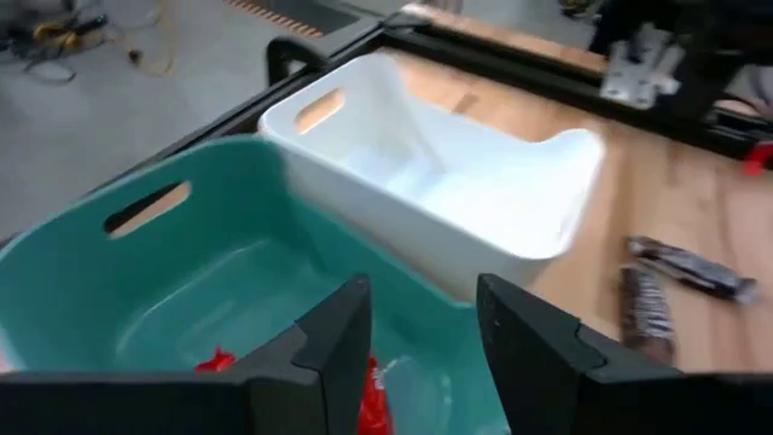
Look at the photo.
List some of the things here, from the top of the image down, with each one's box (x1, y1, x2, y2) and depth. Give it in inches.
- white plastic bin: [260, 54, 604, 301], 12.7 in
- green plastic bin: [0, 138, 506, 435], 10.1 in
- brown snack bar: [627, 236, 757, 303], 11.1 in
- brown snack bar: [620, 265, 675, 365], 9.8 in

